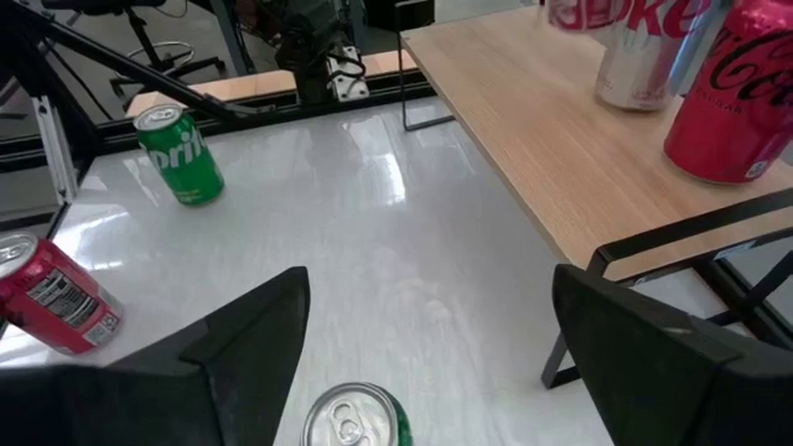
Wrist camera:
Going by the photo, to move the red can located at 56,304 to where the silver can located at 659,29 is, would you go right or left?
right
From the red can located at 56,304, is the silver can located at 659,29 down or up in the frame?
up
Is the gripper's fingertip position past the silver can located at 659,29 after moving 36 centimetres forward? Write 1 for yes and 0 for no.
1
i'm wondering: would 30 centimetres forward take the fingertips past the red can located at 56,304? Write 1 for yes and 0 for no.
1
